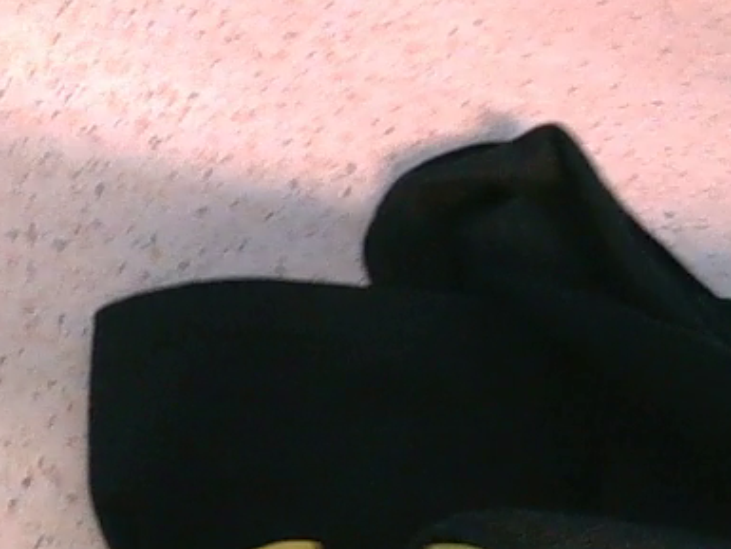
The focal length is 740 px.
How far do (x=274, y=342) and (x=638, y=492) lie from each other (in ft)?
0.447

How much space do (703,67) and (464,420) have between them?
285mm

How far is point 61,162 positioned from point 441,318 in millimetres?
146

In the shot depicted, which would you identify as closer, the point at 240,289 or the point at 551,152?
the point at 240,289

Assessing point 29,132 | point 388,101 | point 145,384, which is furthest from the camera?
point 388,101

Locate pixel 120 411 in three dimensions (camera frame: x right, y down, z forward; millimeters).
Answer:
(-76, 43, 227)

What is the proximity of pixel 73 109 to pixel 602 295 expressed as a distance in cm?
21.1

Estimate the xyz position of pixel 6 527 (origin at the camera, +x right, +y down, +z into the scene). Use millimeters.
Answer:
(-104, 73, 208)

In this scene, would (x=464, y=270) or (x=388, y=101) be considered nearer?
(x=464, y=270)

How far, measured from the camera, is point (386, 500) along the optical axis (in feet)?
0.794

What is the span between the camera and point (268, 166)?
290mm

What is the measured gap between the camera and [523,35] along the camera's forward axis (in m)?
0.378

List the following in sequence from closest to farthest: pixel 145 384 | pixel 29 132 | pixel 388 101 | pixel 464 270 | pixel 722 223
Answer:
pixel 145 384
pixel 29 132
pixel 464 270
pixel 388 101
pixel 722 223

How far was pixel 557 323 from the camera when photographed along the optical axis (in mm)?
274

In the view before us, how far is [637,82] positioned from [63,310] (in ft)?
1.023

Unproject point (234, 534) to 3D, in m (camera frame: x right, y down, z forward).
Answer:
(-0.040, 0.080, 0.223)

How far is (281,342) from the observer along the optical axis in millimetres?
253

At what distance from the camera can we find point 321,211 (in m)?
0.291

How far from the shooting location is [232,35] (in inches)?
12.14

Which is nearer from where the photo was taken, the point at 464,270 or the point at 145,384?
the point at 145,384

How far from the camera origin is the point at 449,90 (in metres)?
0.343

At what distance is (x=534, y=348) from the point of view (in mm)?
278

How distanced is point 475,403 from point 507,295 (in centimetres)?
4.4
